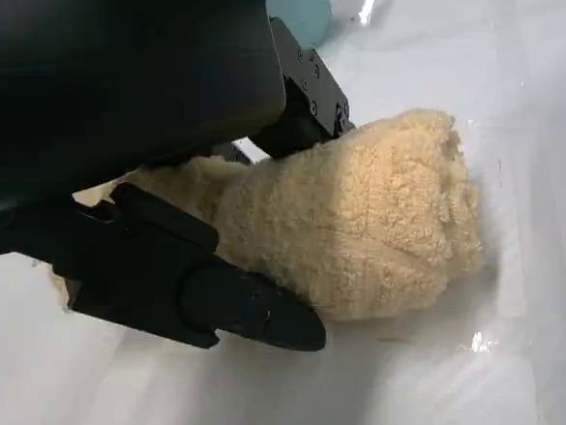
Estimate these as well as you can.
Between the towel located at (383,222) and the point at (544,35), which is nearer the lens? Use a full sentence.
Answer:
In this photo, of the point at (544,35) and the towel located at (383,222), the one closer to the camera is the towel located at (383,222).
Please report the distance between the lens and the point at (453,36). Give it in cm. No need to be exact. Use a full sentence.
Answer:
The distance from the camera to the point at (453,36) is 22 centimeters.
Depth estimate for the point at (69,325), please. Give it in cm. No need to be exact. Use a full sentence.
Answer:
In this image, the depth of the point at (69,325) is roughly 21 centimeters.
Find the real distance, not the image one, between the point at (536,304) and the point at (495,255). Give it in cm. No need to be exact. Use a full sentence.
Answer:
The segment joining the point at (536,304) and the point at (495,255) has a length of 2 centimeters.
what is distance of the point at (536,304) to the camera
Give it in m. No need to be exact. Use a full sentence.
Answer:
Measured from the camera, the point at (536,304) is 0.11 meters away.
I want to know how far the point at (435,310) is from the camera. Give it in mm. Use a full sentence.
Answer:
The estimated depth of the point at (435,310) from the camera is 128 millimeters.
